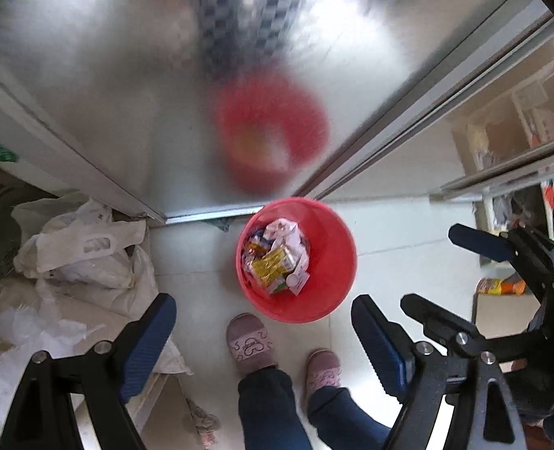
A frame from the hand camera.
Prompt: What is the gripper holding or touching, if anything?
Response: The gripper doesn't appear to be holding or touching anything.

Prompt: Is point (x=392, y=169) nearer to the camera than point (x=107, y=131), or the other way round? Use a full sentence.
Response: Between point (x=392, y=169) and point (x=107, y=131), the nearer to the camera turns out to be point (x=107, y=131).

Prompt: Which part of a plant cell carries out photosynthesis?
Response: The chloroplast

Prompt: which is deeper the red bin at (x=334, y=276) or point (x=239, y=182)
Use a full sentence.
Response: In this photo, of the red bin at (x=334, y=276) and point (x=239, y=182), the more distant one is the red bin at (x=334, y=276).

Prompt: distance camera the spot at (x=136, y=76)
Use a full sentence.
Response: The spot at (x=136, y=76) lies at roughly 10.8 cm from the camera.

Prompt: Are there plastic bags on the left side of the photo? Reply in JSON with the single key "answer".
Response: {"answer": "yes"}

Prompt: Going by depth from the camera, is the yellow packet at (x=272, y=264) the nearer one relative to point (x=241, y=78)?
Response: Nope

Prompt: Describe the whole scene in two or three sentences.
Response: The view looks down at a pale tiled floor, where a round red container with crumpled wrappers inside stands against a shiny metal surface. Someone in dark trousers and patterned slippers stands close by, and black mechanical parts reach in from the lower edges. White plastic bags are piled on the left, and shelves with assorted items are on the right.

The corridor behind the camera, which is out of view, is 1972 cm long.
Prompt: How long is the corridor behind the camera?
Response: 1972 cm

